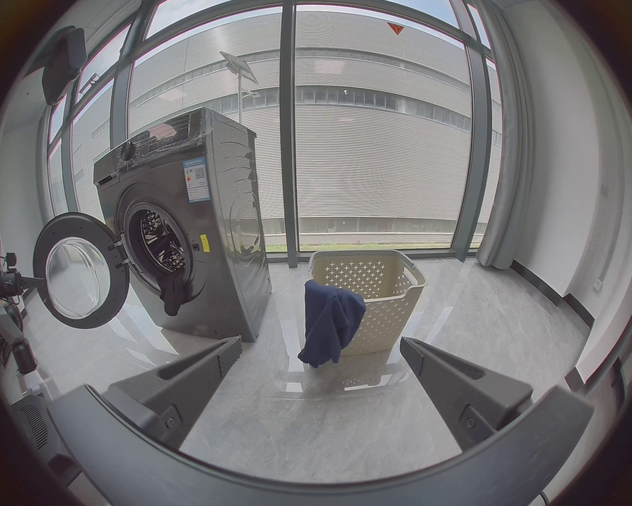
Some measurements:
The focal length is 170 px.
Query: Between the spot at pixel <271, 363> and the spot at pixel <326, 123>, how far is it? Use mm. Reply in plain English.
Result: I get 1351mm.
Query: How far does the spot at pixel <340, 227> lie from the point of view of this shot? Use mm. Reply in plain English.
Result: It's roughly 1292mm from the lens.
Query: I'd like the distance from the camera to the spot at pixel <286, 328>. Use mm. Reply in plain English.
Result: Looks like 752mm.
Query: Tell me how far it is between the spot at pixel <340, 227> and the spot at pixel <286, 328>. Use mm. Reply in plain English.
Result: 833mm or so.
